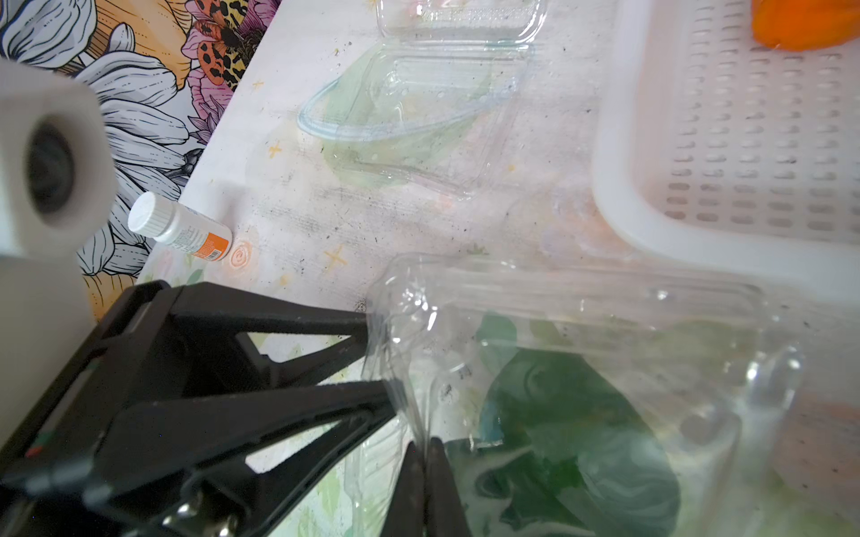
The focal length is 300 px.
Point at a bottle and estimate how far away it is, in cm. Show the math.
Pixel: (162, 219)
Edge pixels: (173, 246), (188, 207)
Size in the image = √((188 - 173)² + (246 - 207)²) = 42 px
Actual size ≈ 4.0 cm
Depth = focal length · actual size / size in the image = 300 · 4.0 / 42 = 28.6 cm
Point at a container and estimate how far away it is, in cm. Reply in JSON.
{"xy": [727, 161], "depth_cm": 18.8}
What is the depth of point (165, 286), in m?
0.136
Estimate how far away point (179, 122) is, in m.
0.454
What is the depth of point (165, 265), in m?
0.389
